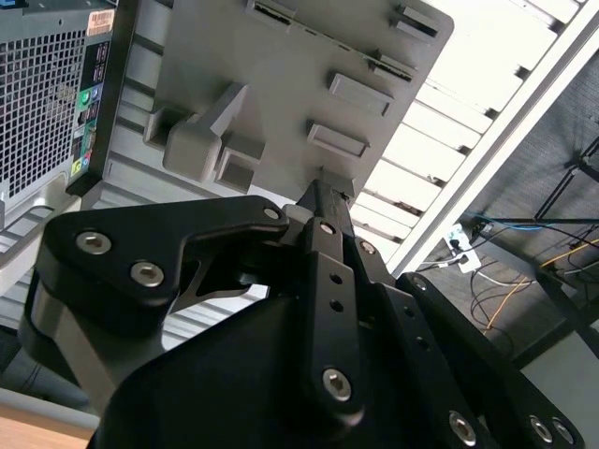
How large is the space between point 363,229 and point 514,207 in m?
1.126

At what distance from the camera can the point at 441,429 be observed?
65 mm

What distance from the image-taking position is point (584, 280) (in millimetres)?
1431

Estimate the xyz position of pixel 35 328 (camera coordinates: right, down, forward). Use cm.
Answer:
(-6.0, 2.4, 8.3)

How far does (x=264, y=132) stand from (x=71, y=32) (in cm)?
16.5

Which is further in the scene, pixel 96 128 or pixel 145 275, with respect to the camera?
pixel 96 128

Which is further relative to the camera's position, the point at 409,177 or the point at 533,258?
the point at 533,258

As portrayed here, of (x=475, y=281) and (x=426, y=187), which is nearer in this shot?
(x=426, y=187)

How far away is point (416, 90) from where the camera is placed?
0.325m

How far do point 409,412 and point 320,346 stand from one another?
0.074ft

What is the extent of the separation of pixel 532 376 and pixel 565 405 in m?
0.176

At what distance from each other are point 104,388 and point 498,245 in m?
1.507

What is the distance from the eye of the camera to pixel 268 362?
2.85 inches

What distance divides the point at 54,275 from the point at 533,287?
1743 mm

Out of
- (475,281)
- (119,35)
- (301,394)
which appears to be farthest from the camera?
(475,281)

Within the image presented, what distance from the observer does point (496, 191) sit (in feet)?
4.174

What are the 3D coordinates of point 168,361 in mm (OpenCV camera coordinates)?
(-22, 24, 63)

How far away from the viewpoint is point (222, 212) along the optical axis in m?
0.106

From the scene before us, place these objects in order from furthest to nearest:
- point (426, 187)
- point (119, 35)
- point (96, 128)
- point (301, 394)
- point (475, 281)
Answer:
1. point (475, 281)
2. point (426, 187)
3. point (96, 128)
4. point (119, 35)
5. point (301, 394)

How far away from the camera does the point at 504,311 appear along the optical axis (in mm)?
1557

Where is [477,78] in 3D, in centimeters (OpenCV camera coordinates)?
(15.9, -12.7, 32.5)

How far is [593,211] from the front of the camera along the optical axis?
4.215 ft

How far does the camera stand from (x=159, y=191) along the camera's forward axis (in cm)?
39.7
